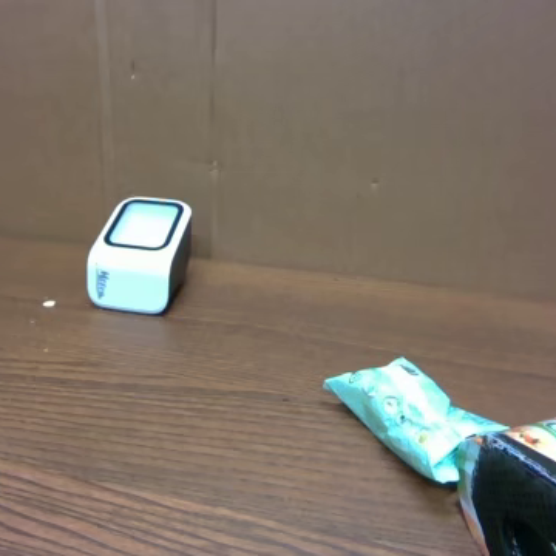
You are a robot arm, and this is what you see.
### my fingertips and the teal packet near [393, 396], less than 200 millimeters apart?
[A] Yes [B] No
B

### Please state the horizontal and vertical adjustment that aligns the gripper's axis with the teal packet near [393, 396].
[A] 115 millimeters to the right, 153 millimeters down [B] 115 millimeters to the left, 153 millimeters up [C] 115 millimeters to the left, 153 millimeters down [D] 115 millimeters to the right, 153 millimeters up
A

